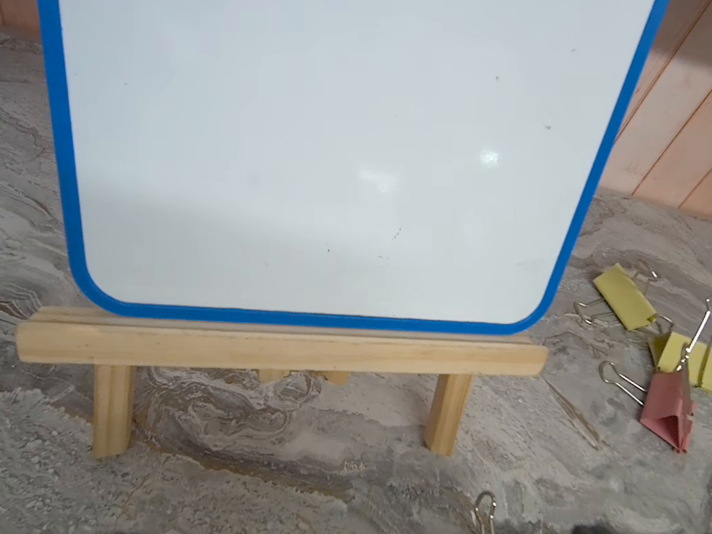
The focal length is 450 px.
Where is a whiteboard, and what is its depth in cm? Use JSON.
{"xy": [343, 70], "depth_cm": 15.2}
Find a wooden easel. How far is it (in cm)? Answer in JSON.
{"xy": [86, 336], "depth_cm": 16.6}
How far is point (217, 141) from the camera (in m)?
0.155
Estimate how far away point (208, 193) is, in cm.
16.2
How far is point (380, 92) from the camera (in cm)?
15.7
